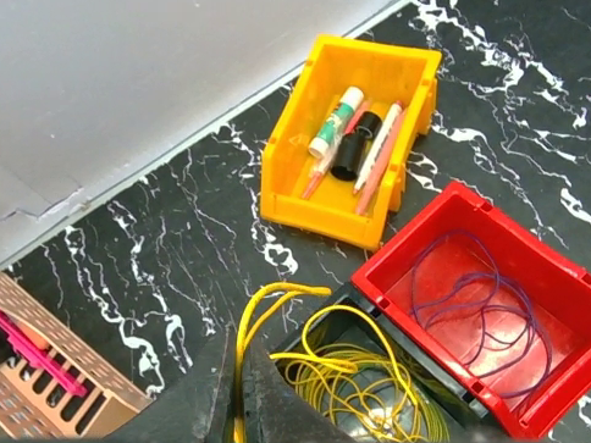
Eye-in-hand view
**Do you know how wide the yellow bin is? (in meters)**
0.12 m

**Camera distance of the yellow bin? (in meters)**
0.50 m

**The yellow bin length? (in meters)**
0.19 m

